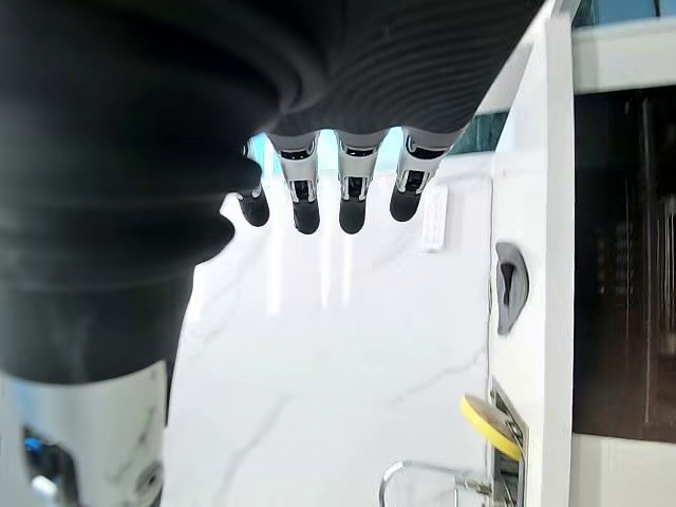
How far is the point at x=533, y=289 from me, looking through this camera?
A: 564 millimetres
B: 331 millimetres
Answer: A: 564 millimetres
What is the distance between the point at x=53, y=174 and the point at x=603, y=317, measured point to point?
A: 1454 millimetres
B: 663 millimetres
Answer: B: 663 millimetres
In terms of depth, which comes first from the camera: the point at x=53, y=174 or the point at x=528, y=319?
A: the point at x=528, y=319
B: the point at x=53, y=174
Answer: B: the point at x=53, y=174
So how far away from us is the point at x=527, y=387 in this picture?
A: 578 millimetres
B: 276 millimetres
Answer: A: 578 millimetres
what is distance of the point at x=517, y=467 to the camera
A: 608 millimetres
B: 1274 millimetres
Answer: A: 608 millimetres
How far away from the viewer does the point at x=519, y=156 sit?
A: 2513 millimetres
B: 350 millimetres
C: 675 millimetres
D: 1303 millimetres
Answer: C: 675 millimetres
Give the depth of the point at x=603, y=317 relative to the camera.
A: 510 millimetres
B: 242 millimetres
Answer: A: 510 millimetres
